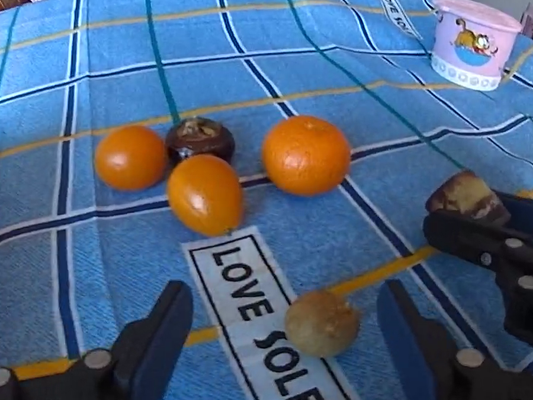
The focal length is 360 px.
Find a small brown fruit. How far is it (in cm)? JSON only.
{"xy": [323, 323], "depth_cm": 12.2}
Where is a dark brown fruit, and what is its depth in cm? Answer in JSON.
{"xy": [198, 136], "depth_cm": 19.3}
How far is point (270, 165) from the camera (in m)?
0.180
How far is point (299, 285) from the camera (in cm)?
15.4
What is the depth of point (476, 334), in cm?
13.7
